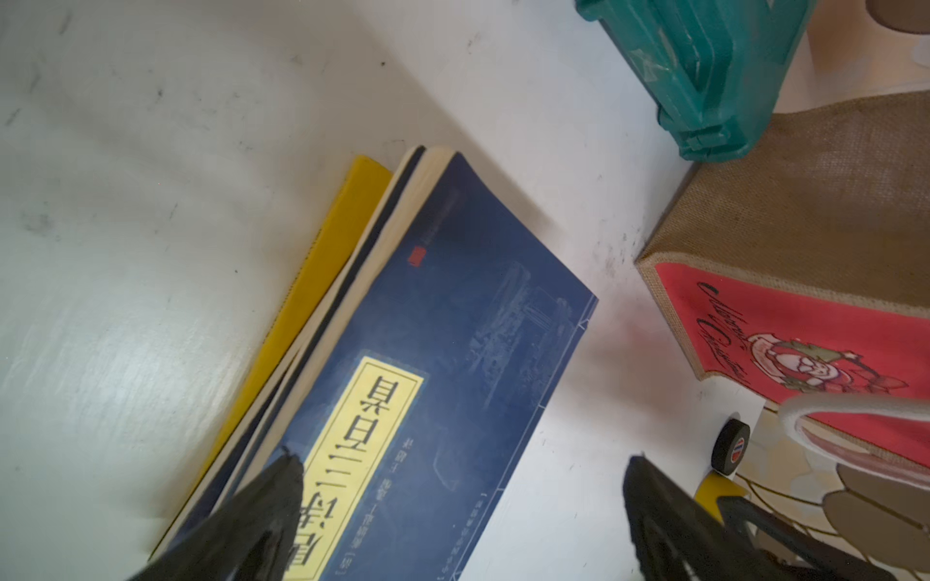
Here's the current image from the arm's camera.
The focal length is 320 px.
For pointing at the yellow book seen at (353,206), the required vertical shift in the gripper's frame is up.
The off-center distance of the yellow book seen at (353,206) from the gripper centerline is 53 millimeters to the left.
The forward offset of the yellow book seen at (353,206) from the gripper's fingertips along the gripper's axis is 93 millimeters.
